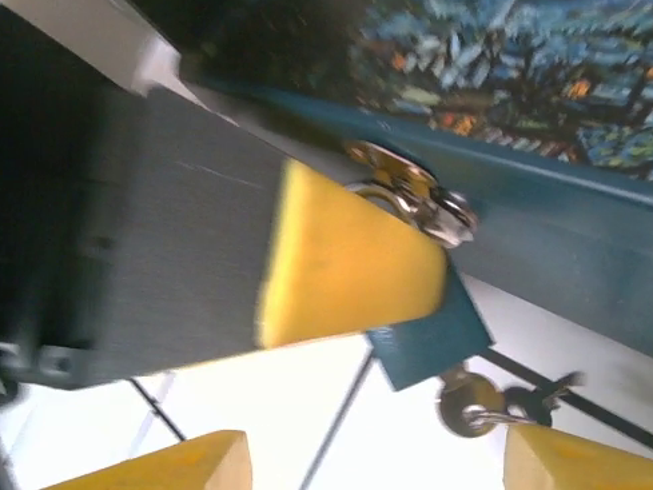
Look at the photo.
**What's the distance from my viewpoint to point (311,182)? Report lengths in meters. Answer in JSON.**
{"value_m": 0.10}

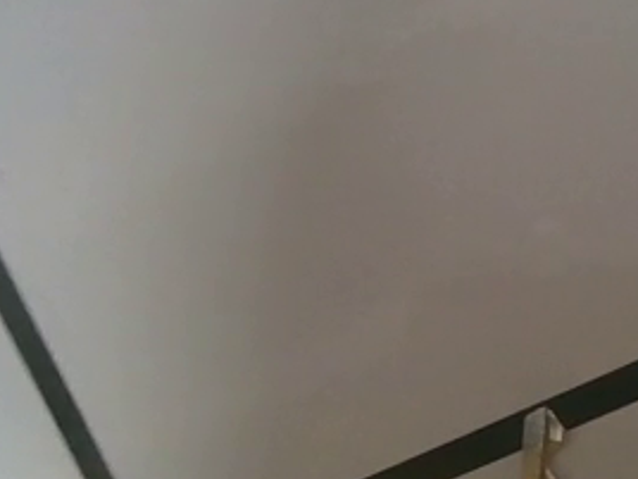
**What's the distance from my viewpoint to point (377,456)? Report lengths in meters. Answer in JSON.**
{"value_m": 0.10}

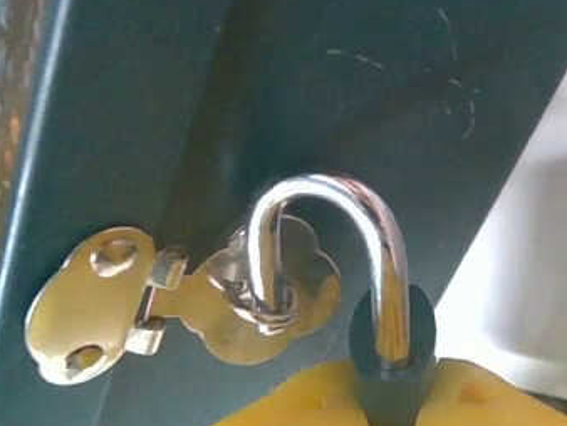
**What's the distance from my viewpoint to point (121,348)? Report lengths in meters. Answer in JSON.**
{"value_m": 0.09}

